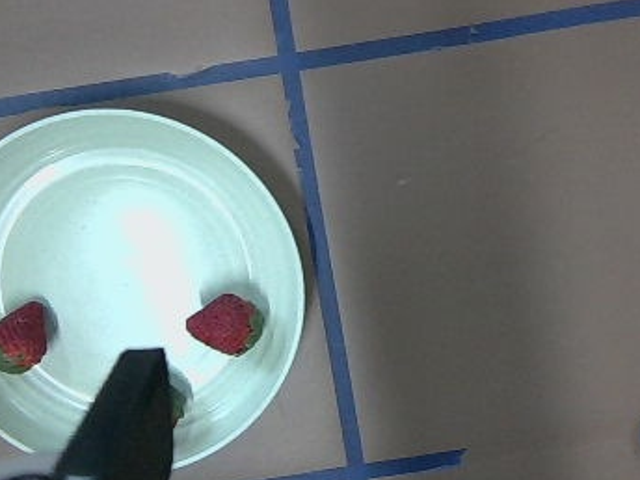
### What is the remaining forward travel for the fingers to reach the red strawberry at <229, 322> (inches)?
About 10.8 in

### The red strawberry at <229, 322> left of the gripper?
Yes

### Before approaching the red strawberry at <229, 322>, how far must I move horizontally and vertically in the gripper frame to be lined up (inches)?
Left: 3.5 in / down: 4.2 in

